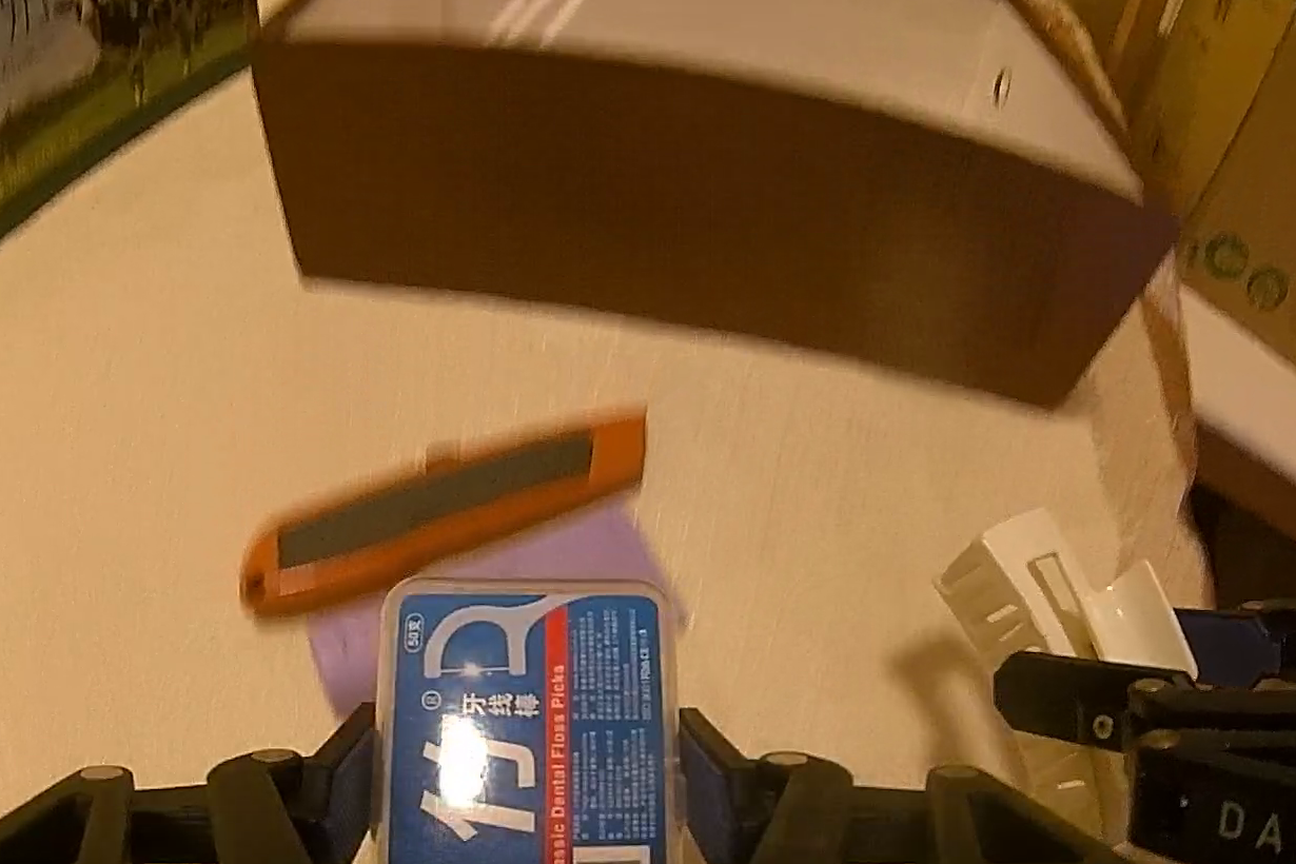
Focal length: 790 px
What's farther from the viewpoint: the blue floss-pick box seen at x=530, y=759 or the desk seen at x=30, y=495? the desk
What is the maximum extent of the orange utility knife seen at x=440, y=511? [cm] about 14.3 centimetres
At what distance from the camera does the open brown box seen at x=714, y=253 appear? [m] about 0.266 metres
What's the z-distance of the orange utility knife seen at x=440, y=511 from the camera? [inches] about 9.5 inches
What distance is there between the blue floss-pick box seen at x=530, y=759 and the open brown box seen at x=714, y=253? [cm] about 20.7 centimetres
